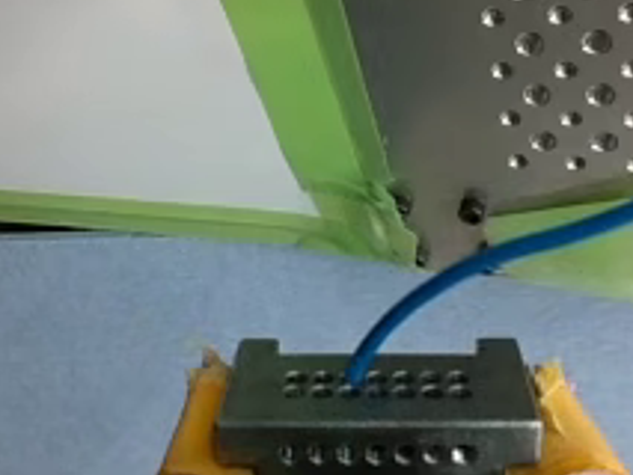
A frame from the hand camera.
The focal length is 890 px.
Between point x=96, y=449 and point x=628, y=93, the nearer to the camera turns out to be point x=628, y=93.
Between point x=554, y=280 and point x=539, y=289, the nearer to the camera turns out to be point x=554, y=280.
Between point x=518, y=149 and point x=191, y=333, the nearer to the camera turns out to be point x=518, y=149.
In this image, the depth of point x=218, y=301 is roughly 467mm.
Measured in 3D, the distance from point x=218, y=301 to point x=628, y=93 is 251mm.
In the real scene, point x=96, y=449 and point x=554, y=280 are separated by 335mm, point to point.
The straight-line distance between point x=539, y=289 and point x=518, y=149 is 112mm.
